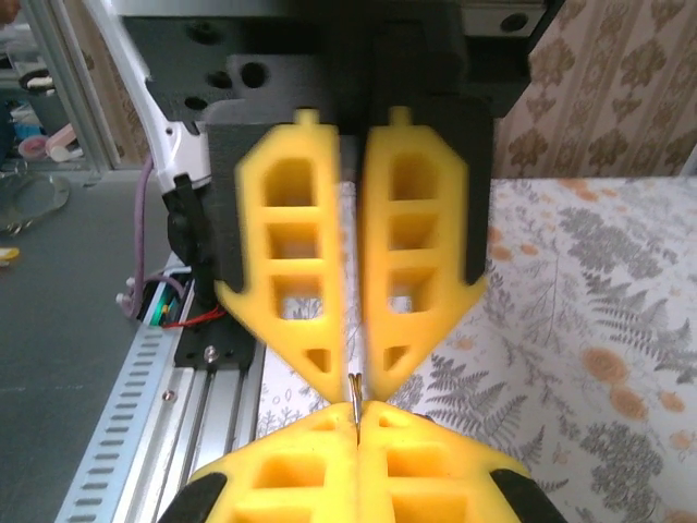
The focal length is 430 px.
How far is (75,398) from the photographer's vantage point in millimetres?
365

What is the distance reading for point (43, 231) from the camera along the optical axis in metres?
0.549

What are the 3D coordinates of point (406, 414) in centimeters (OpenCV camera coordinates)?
(1.1, 3.0, 8.3)

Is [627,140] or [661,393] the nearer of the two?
[661,393]

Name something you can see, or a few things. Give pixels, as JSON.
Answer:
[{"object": "keyring", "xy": [355, 389]}]

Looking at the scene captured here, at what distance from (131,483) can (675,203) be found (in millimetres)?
761

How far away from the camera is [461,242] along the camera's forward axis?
0.302ft

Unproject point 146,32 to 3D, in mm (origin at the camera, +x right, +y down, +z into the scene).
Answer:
(-42, -47, 86)

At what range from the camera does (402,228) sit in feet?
0.312

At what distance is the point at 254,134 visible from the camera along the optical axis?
0.283ft

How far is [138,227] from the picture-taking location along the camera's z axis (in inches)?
13.88

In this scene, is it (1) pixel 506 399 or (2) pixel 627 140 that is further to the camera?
(2) pixel 627 140

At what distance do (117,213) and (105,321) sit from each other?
21.3 centimetres

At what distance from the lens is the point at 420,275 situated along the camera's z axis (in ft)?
0.315

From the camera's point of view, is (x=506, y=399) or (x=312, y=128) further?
(x=506, y=399)

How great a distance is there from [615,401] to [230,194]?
1.329 feet

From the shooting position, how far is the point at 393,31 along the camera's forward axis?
8.8 centimetres

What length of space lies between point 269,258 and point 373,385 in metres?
0.036
